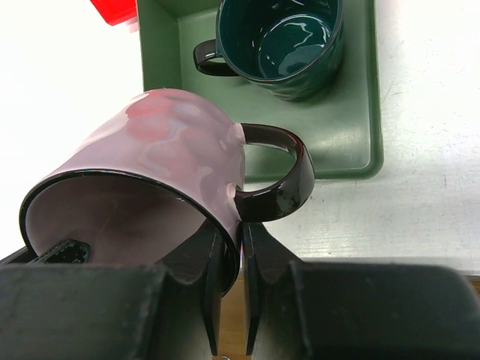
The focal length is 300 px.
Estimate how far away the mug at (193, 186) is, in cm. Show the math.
Physical span ~ 8.7 cm
Edges: (62, 165), (302, 204)
Span in pixels = sqrt((302 - 62)**2 + (204 - 165)**2) = 243 px
Depth = focal length * physical span / span in pixels = 300 * 8.7 / 243 = 10.7 cm
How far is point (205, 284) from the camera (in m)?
0.072
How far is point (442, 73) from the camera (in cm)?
23.6
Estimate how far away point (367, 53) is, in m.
0.254
